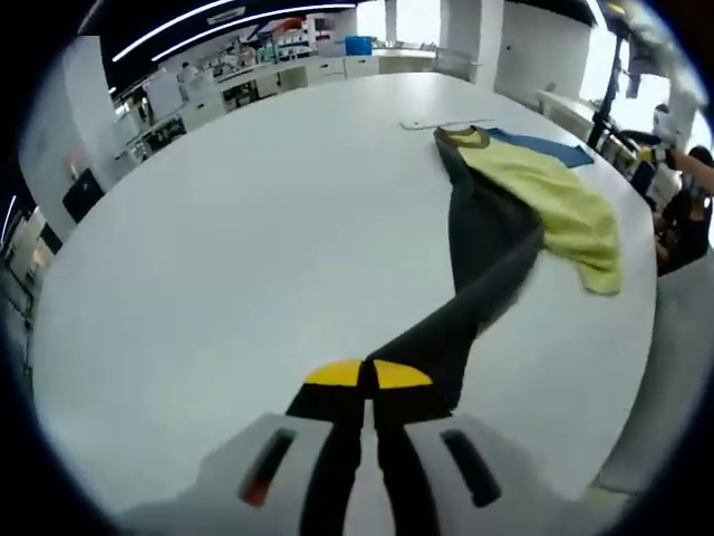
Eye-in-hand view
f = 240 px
In the comparison between point (310, 314) and point (401, 97), the closer to the camera is point (310, 314).
Between point (186, 297) and point (198, 395), the lens is nearest to point (198, 395).
The distance between the lens and point (431, 66) is 2108 millimetres.
